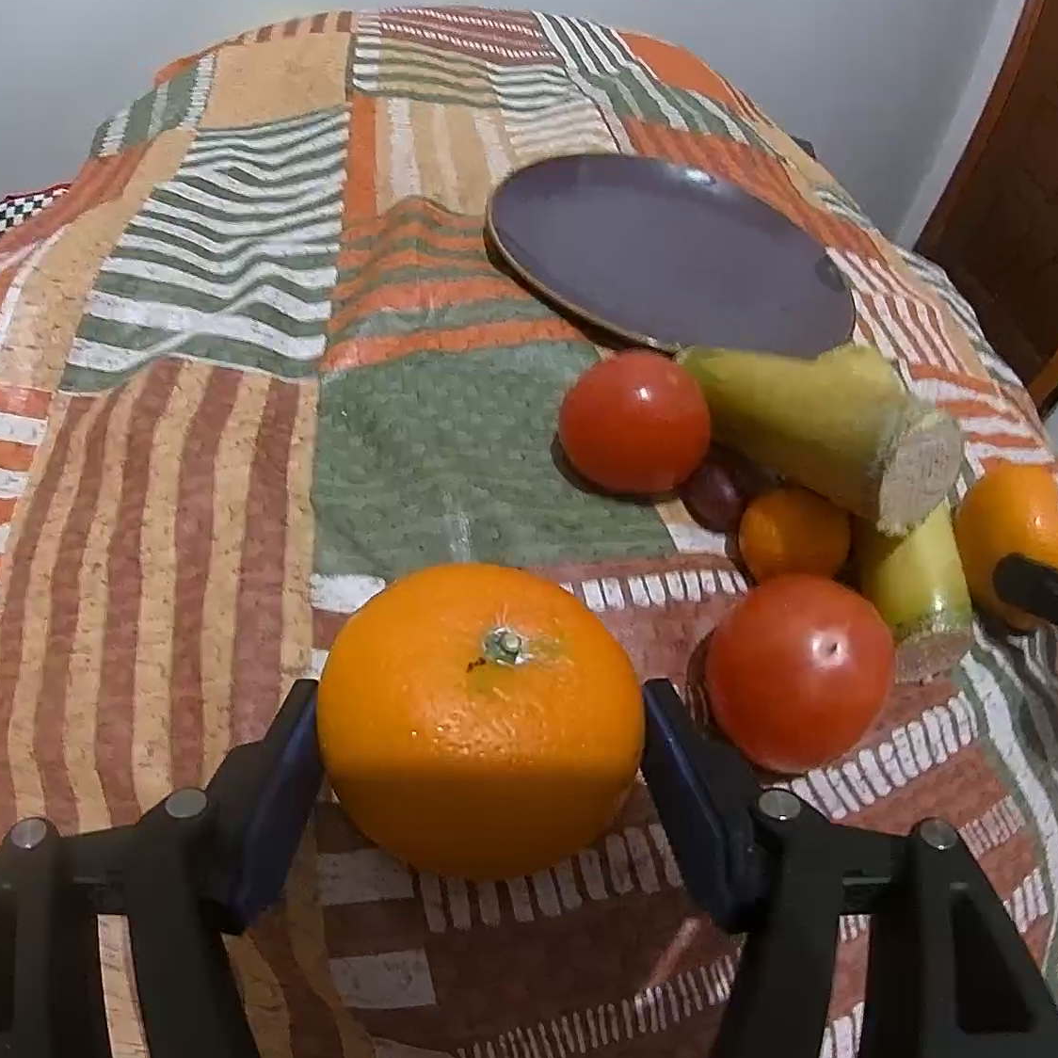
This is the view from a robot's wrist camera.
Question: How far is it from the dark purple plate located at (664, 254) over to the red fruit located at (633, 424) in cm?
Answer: approximately 16.2 centimeters

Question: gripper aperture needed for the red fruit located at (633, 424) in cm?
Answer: approximately 4.4 centimeters

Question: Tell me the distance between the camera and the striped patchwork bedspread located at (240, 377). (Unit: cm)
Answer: approximately 19.7 centimeters

